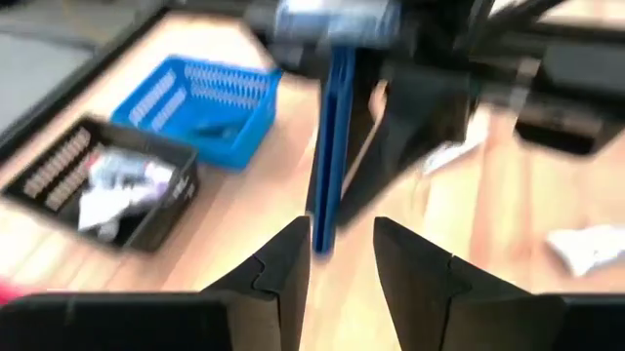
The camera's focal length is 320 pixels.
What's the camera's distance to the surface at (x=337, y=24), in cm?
Its depth is about 12.1 cm.
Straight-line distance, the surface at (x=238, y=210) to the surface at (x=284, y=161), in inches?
~2.9 in
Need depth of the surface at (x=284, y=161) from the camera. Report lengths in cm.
Roughly 34.7 cm.
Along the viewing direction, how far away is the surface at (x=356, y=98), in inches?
6.3 in from the camera.
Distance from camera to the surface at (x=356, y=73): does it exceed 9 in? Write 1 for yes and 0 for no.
0
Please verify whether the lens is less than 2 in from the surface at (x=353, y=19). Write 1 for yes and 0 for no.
0
